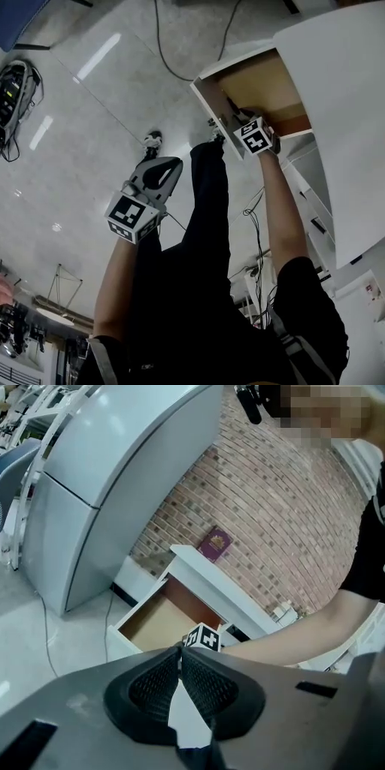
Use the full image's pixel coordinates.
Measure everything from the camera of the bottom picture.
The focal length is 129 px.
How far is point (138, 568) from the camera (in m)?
1.010
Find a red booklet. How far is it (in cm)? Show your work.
Pixel: (214, 543)
Opposite edges: (206, 536), (223, 552)
Size in pixels = √((223 - 206)² + (552 - 536)²) = 23 px
Physical size ≈ 15.8 cm
Distance = focal length × physical size / size in pixels = 129 × 15.8 / 23 = 88.6 cm
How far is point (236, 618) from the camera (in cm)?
42.1
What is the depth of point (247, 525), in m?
0.798
